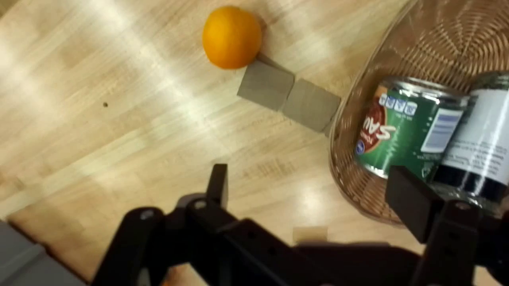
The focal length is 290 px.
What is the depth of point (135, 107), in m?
0.364
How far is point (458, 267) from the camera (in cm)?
7.6
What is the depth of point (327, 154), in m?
0.322
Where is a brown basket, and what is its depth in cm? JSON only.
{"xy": [444, 44], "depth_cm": 25.1}
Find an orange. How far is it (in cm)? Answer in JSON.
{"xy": [232, 29], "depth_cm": 25.1}
